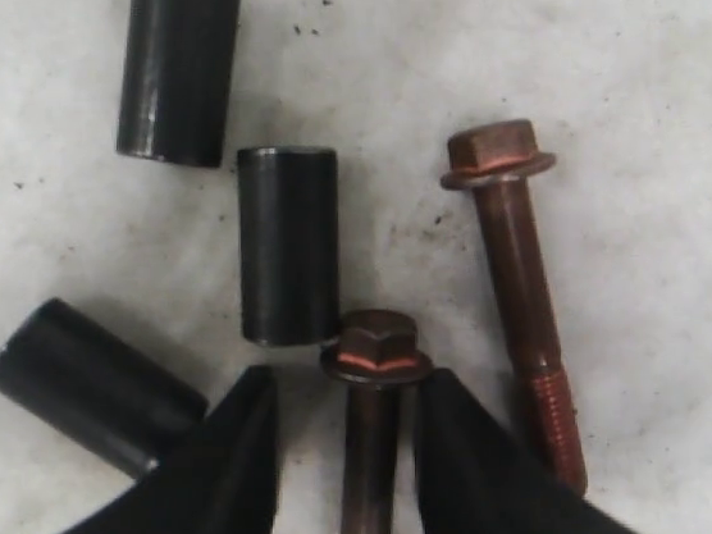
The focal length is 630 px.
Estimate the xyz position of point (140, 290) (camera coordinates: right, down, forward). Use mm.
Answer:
(-40, 4, 117)

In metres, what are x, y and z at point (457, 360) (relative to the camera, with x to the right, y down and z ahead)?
(0.020, 0.018, 0.126)

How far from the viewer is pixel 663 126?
12.5 cm

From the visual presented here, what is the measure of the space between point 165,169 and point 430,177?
5.0 cm

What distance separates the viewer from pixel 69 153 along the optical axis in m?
0.113

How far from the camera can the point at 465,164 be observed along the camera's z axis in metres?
0.109

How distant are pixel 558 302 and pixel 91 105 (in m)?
0.096

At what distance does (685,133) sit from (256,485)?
10.3 cm

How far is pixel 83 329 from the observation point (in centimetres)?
10.8

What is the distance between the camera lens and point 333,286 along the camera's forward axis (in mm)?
110

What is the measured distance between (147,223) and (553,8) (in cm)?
8.6

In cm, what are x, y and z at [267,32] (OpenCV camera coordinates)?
(-1.6, -4.3, 11.4)

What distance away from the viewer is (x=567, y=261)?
0.415ft

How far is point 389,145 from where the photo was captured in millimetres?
119

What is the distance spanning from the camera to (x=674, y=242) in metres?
0.128

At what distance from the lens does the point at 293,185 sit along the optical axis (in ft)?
0.340

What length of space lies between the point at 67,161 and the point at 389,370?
0.225ft

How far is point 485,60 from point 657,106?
0.035m
